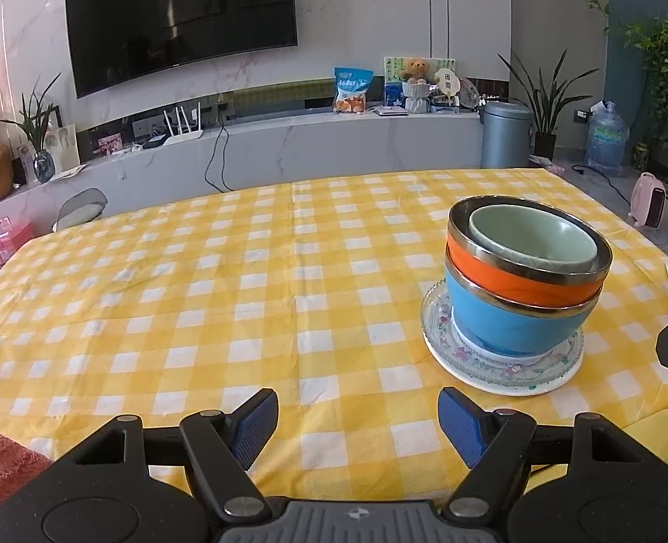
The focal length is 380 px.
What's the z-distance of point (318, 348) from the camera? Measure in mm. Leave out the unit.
326

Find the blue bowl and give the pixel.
(510, 321)

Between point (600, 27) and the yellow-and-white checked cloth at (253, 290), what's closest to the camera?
yellow-and-white checked cloth at (253, 290)

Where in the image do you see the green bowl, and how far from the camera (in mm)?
(531, 244), 263 mm

